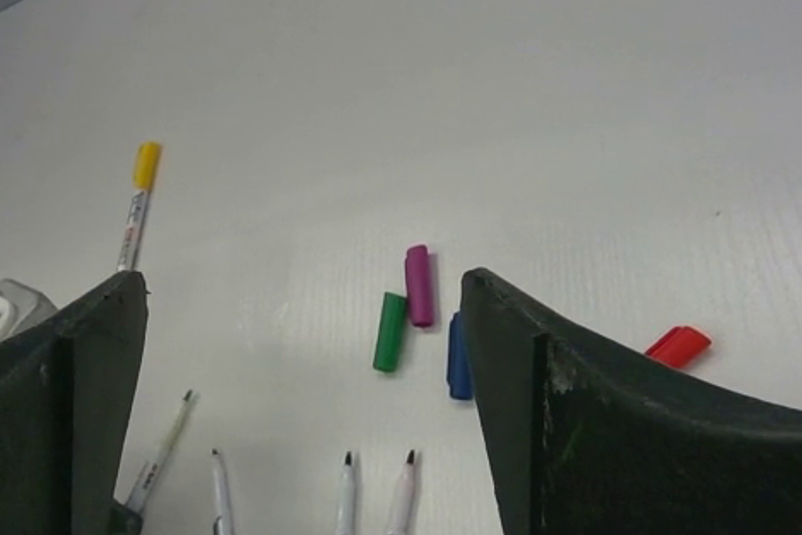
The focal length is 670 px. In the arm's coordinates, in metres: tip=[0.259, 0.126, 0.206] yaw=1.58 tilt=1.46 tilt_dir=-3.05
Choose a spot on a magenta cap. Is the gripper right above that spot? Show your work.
Magenta cap: pixel (418, 284)
Going straight down, the gripper lands at: (553, 440)
Error right in the picture ≈ -0.051 m
Error up in the picture ≈ 0.081 m
Picture right, in the arm's axes = (cos(yaw), sin(yaw)) = (cos(1.58), sin(1.58)) = (-0.009, 1.000)
Picture up, in the arm's axes = (-sin(yaw), cos(yaw)) = (-1.000, -0.009)
Move = error right × picture right + error up × picture up = -0.051 × (-0.009, 1.000) + 0.081 × (-1.000, -0.009) = (-0.081, -0.052) m
Goal = tip + move = (0.259, 0.126) + (-0.081, -0.052) = (0.178, 0.074) m
Length of the move = √((-0.081)² + (-0.052)²) = 0.096 m
Lined up (within 0.02 m)? 0.096 ≥ 0.02, so no
